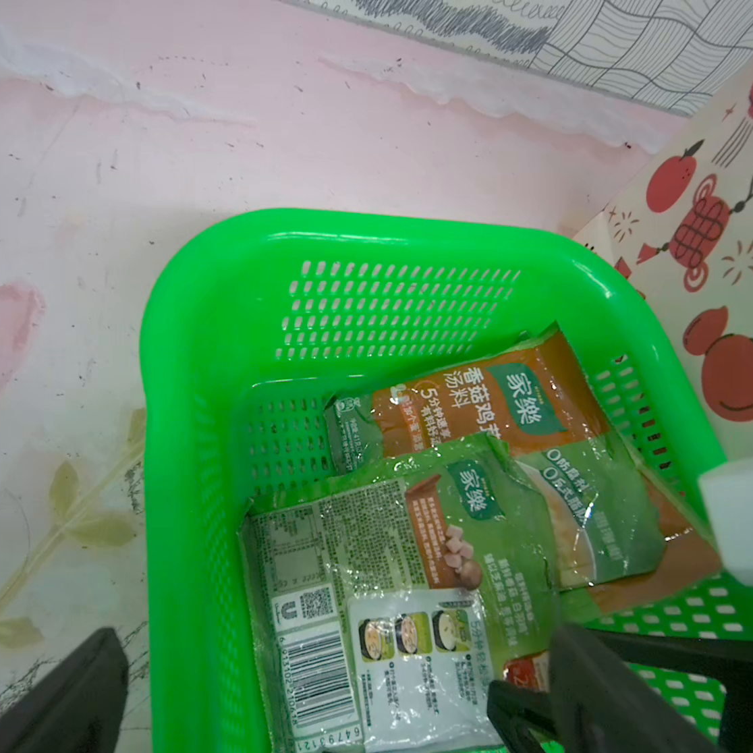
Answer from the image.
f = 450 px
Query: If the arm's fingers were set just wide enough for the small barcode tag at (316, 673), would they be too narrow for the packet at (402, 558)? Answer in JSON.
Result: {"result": "yes"}
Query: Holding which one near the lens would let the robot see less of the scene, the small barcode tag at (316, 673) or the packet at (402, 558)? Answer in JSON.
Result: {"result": "the packet"}
